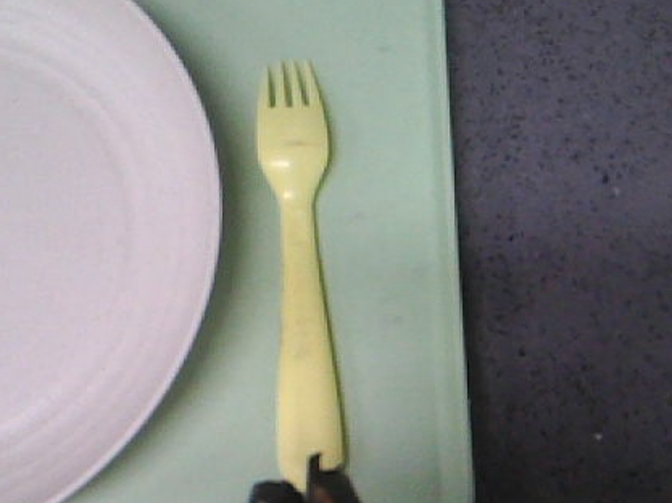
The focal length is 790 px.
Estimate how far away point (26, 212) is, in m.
0.294
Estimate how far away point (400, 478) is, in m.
0.266
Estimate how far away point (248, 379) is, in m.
0.278
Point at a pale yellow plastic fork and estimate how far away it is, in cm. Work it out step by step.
Pixel: (290, 112)
Endpoints: (288, 61), (309, 464)
Size in pixels = sqrt((309 - 288)^2 + (464 - 61)^2) = 404 px
Physical size: about 15.1 cm
Depth = focal length * physical size / size in pixels = 790 * 15.1 / 404 = 29.5 cm
